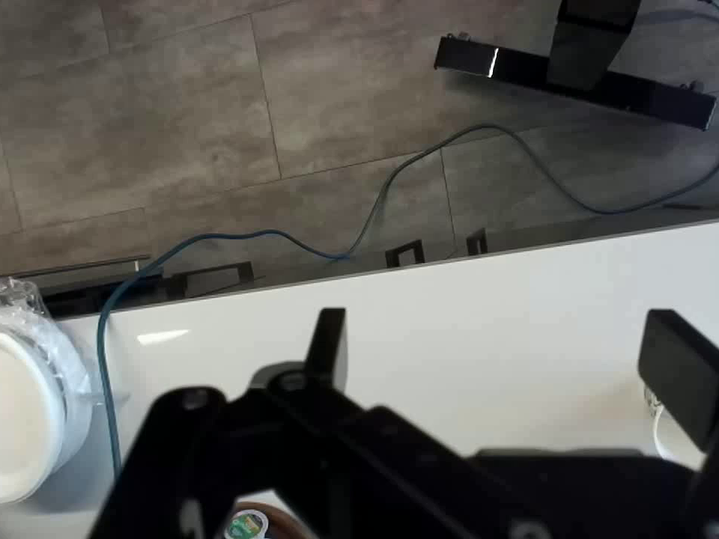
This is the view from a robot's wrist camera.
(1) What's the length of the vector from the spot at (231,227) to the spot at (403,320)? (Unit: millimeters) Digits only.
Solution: 920
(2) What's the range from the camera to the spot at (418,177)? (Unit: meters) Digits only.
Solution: 1.296
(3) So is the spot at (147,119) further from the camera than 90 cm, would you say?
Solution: yes
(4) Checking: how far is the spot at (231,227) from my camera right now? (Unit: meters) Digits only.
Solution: 1.437
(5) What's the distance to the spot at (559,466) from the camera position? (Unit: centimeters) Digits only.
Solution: 9.2
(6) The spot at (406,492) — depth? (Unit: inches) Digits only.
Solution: 3.1
